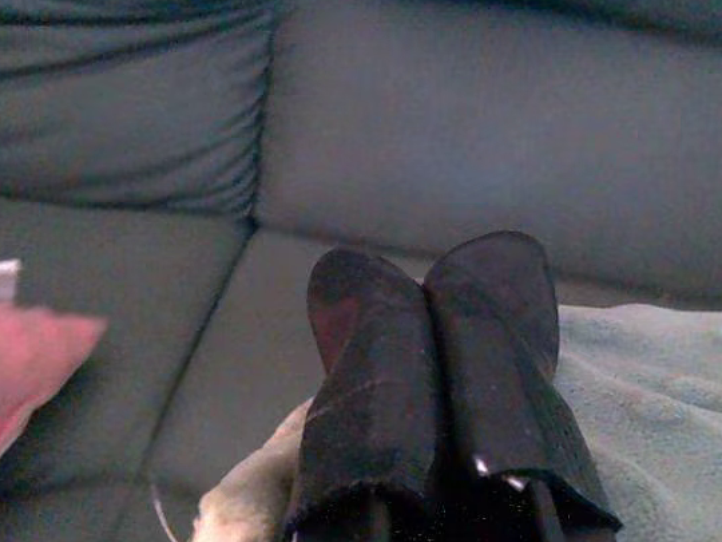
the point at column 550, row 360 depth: 0.090 m
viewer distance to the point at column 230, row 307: 0.434 m
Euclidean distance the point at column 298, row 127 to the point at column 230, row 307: 0.191 m
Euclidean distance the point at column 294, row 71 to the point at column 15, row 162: 0.257 m
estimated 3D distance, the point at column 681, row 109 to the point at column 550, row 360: 0.512 m
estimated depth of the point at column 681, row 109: 0.493 m
